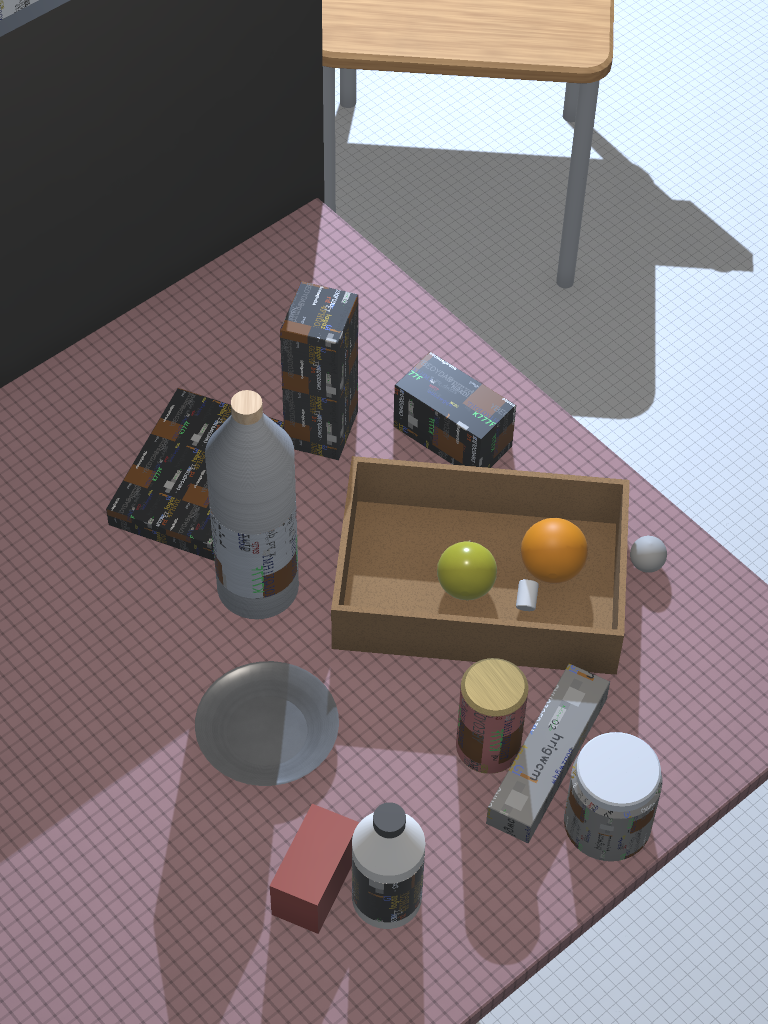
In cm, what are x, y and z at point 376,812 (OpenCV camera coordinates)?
(-0.7, 27.4, 190.5)

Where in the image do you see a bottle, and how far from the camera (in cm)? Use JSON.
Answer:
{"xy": [253, 511], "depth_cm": 206.7}

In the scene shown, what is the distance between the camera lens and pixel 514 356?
323.8cm

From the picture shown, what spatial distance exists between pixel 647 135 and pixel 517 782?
68.71 inches

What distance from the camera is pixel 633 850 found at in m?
2.048

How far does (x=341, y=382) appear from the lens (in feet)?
7.401

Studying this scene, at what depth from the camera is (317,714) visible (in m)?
2.143

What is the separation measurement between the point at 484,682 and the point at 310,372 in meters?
0.414

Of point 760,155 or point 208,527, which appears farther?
point 760,155

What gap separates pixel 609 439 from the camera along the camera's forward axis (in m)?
3.144

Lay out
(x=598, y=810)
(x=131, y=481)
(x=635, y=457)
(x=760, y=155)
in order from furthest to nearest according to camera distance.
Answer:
(x=760, y=155)
(x=635, y=457)
(x=131, y=481)
(x=598, y=810)

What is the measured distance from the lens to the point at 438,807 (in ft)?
6.869

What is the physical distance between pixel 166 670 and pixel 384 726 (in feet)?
0.777

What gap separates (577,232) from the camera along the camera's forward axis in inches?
126.94

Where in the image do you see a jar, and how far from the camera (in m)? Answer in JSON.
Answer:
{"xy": [613, 796], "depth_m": 1.974}

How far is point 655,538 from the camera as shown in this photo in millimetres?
2248

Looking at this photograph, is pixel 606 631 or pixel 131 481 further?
pixel 131 481

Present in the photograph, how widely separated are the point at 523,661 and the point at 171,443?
0.467 m

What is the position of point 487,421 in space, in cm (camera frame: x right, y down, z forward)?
(11.3, -9.9, 229.0)
